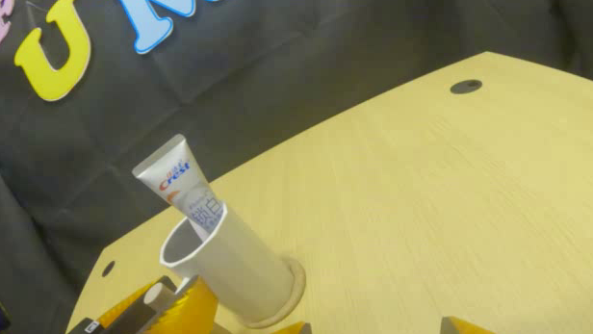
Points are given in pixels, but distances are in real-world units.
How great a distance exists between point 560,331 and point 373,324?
0.459 ft

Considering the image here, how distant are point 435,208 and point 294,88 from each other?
0.447 m

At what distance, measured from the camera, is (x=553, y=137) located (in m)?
0.249

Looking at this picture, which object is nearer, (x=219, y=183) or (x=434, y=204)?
(x=434, y=204)

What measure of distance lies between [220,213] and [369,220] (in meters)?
0.152

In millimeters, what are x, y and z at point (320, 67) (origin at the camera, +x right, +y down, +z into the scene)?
(40, -230, 602)

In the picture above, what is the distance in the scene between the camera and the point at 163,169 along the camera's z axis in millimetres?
216

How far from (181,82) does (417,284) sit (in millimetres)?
636

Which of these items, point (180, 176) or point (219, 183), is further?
point (219, 183)

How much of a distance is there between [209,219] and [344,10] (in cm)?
52.3

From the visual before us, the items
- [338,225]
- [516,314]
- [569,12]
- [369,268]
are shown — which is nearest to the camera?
[516,314]

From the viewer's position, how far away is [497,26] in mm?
504

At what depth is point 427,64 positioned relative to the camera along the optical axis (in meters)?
0.578

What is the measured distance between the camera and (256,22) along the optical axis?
56.6cm

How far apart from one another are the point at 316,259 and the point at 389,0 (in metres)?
0.559

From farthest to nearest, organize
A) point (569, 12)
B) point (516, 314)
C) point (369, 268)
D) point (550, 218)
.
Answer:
1. point (569, 12)
2. point (369, 268)
3. point (550, 218)
4. point (516, 314)

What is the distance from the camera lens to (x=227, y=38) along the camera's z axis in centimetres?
58.5

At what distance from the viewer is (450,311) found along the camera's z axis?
17.6 centimetres

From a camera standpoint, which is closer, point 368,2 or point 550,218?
point 550,218

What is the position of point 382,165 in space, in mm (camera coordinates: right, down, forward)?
(110, -3, 384)

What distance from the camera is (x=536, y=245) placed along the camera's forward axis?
0.173 meters

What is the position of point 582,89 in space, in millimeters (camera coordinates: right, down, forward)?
(381, -140, 276)

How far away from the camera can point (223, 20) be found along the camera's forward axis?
566 mm
